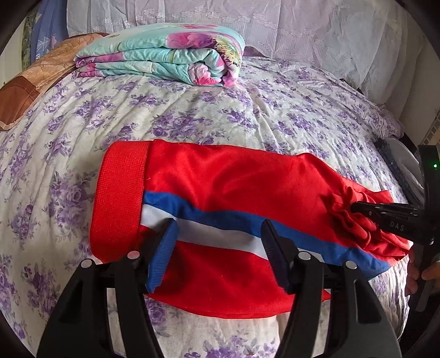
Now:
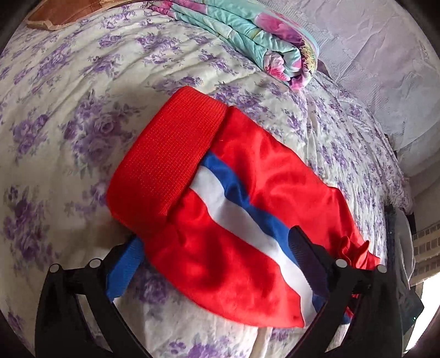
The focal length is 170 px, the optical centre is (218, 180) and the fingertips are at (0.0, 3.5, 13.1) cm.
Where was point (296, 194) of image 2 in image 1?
[255, 180]
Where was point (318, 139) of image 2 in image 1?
[270, 118]
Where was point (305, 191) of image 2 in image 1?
[264, 173]
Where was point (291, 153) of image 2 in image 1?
[227, 149]
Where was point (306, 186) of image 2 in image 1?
[263, 168]
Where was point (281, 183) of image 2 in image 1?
[231, 179]
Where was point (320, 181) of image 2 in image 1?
[280, 156]
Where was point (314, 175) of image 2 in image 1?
[271, 153]
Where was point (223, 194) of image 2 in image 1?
[172, 216]
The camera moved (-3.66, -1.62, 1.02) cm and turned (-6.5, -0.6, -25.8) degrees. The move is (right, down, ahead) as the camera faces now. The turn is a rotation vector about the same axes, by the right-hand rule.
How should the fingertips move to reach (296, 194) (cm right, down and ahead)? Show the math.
Same point in image 1: (255, 180)
Lens distortion: too large to triangulate
Depth by eye: about 15.0 cm
Right of the camera: about 7.5 cm
Down from the camera: about 1.3 cm
From the fingertips = (right, down, depth) - fingertips = (7.5, 1.3, 15.0) - (0.0, 3.5, 13.1) = (7.5, -2.2, 1.9) cm
Is that point where the fingertips would close? no
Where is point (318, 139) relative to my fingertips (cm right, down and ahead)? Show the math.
Same point in image 1: (270, 118)
Lens distortion: too large to triangulate
Depth by eye: about 27.8 cm
Right of the camera: about 19.0 cm
Down from the camera: about -8.0 cm
From the fingertips = (right, down, depth) - fingertips = (19.0, -8.0, 27.8) - (0.0, 3.5, 13.1) = (19.0, -11.5, 14.7) cm
Is that point where the fingertips would close? no
